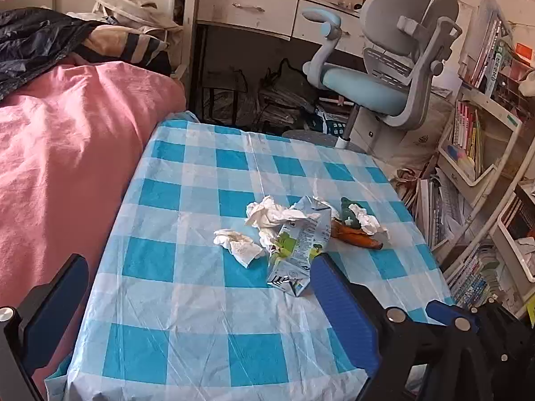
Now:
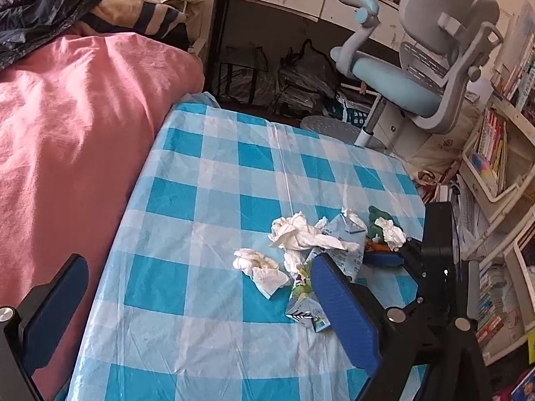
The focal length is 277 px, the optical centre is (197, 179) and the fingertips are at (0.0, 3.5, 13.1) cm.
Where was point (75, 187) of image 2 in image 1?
[78, 185]
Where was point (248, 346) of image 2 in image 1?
[231, 306]
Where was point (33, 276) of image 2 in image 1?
[45, 253]
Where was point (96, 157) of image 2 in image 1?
[95, 162]
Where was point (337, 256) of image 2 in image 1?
[306, 230]
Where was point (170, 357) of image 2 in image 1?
[162, 316]
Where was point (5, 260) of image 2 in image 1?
[21, 240]
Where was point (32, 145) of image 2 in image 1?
[41, 152]
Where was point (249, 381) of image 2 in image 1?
[234, 336]
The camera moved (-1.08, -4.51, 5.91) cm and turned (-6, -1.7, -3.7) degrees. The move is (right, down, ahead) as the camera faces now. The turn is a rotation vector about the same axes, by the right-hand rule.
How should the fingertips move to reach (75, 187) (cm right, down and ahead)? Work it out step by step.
Same point in image 1: (78, 185)
Lens distortion: small
Without the rotation = (78, 185) rotated by (6, 1.7, 3.7) degrees = (88, 149)
Parallax in y = 149 - 187 = -38 px
Pixels from centre = 149 - 179 = -30 px
Depth = (focal length × move down - pixels from centre × move ahead) / parallax = (277 × (-4.51) - (-30) × 5.91) / (-38) = (-1249.27 - (-177.3)) / (-38) = -1071.97 / (-38) = 28.2 cm
Right of the camera ≈ -13.5 cm
Down from the camera ≈ 0.9 cm
Offset = (right, down, depth) - fingertips = (-13.5, 0.9, 28.2) - (0.0, 3.5, 13.1) = (-13.5, -2.6, 15.1) cm
Is that point where the fingertips would close? no
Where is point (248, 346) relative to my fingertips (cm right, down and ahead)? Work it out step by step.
Same point in image 1: (231, 306)
Lens distortion: too large to triangulate
Depth by eye ≈ 21.2 cm
Right of the camera ≈ 4.5 cm
Down from the camera ≈ 14.9 cm
Offset = (right, down, depth) - fingertips = (4.5, 14.9, 21.2) - (0.0, 3.5, 13.1) = (4.5, 11.4, 8.1) cm
Is that point where the fingertips would close? no
